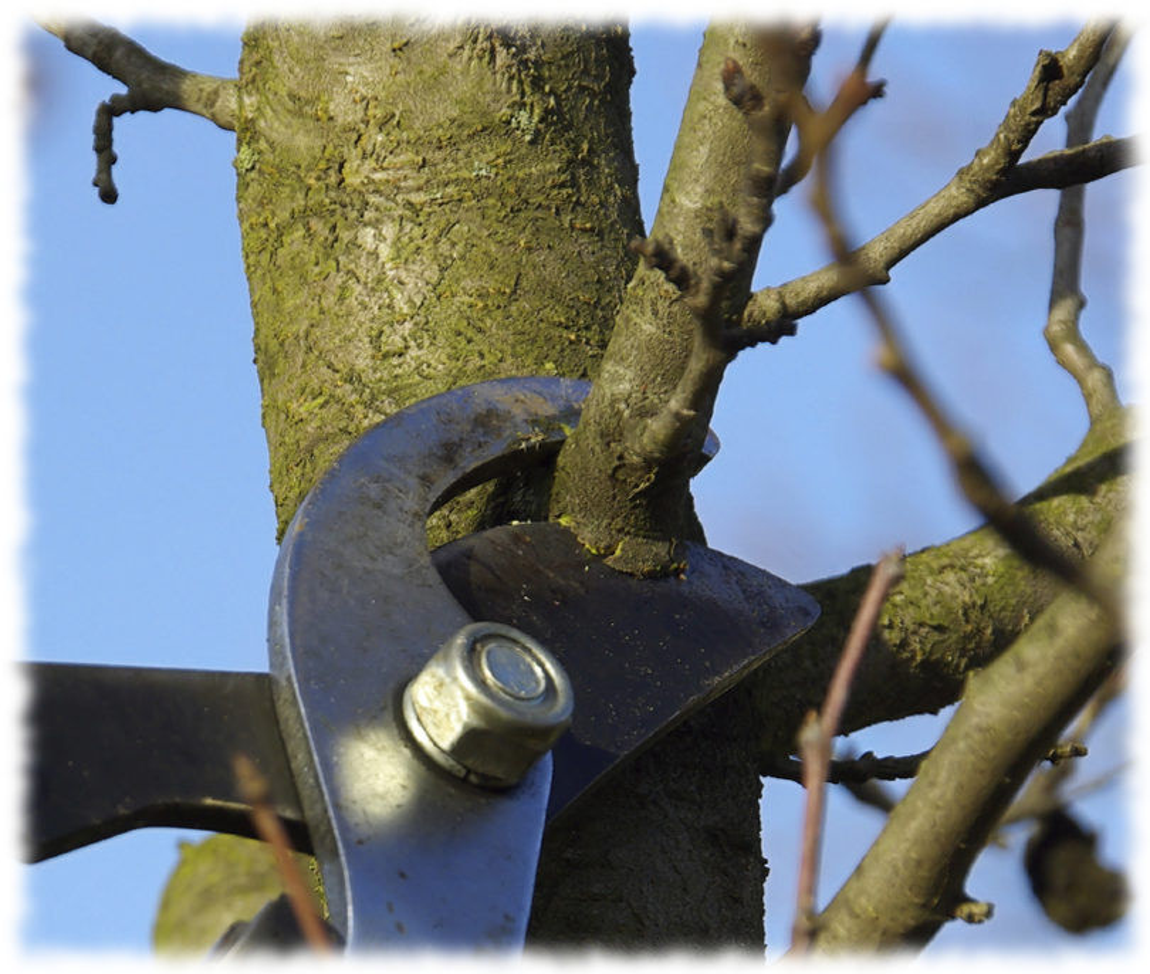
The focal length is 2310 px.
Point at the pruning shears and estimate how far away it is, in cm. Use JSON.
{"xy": [412, 685], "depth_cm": 41.0}
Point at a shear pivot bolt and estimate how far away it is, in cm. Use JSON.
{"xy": [489, 704], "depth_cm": 39.8}
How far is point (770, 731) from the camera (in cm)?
46.7
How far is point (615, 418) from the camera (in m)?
0.44
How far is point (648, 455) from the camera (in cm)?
43.2
